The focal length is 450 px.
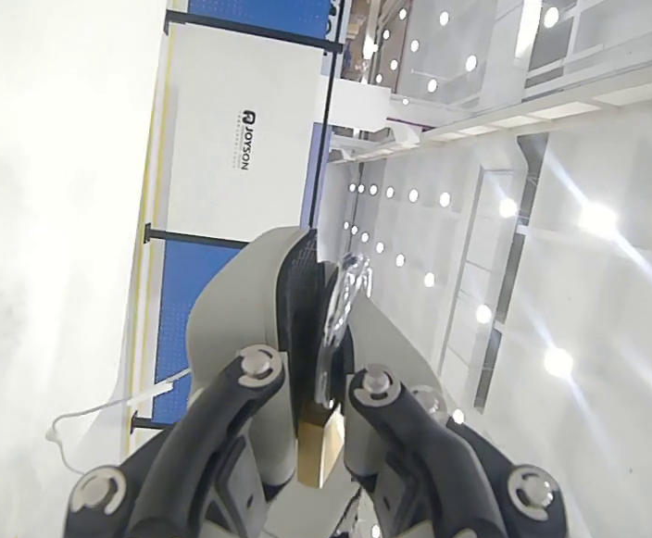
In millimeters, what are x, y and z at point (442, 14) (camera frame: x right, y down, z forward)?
(1819, -3989, 6860)

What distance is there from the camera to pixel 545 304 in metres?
5.647

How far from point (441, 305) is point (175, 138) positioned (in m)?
5.577

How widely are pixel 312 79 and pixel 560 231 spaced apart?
155.80 inches

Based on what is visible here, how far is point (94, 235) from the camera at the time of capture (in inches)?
18.21

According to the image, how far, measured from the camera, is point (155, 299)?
332.2cm

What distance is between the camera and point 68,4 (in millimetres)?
331

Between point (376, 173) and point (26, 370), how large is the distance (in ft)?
28.319

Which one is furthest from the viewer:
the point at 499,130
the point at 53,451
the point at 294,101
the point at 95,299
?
the point at 499,130

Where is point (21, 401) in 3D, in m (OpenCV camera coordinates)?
(-0.253, 0.110, 0.358)

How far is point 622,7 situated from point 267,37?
3.847 meters

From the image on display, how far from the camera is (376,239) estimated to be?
9.131 metres

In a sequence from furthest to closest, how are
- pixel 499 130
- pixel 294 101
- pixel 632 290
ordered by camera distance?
pixel 499 130 > pixel 632 290 > pixel 294 101

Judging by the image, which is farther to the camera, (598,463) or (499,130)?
(499,130)

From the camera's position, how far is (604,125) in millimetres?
4841

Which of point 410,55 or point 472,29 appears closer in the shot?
point 472,29

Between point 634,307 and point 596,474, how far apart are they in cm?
203.2

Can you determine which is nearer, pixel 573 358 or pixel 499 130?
pixel 573 358

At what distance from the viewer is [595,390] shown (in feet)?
16.463

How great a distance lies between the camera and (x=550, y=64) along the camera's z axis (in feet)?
16.838

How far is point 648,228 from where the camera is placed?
4.454 m

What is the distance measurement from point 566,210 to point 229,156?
424.7 centimetres

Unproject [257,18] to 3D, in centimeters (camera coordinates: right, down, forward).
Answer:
(-44.2, -162.1, 285.1)
